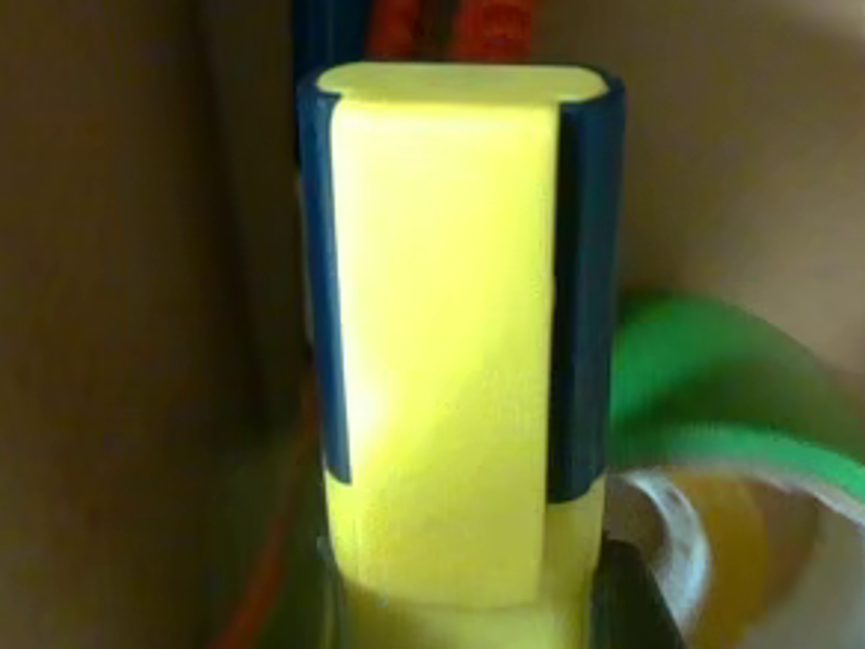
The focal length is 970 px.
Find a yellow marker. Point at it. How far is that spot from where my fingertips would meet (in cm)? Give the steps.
Where the fingertips would meet: at (472, 589), depth ≈ 9.5 cm
Yellow marker: at (460, 152), depth ≈ 6.9 cm
Forward = object depth − fingertip depth = 6.9 − 9.5 = -2.6 cm
Right of the fingertips ≈ -0.1 cm
Down from the fingertips ≈ -4.1 cm
Distance = √(forward² + right² + down²) = √((-2.6)² + (-0.1)² + (-4.1)²) = 4.9 cm
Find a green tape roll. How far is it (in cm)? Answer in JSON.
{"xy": [730, 404], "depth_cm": 13.0}
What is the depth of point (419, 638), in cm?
8.2
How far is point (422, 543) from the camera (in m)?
0.079
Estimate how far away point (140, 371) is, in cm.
12.3
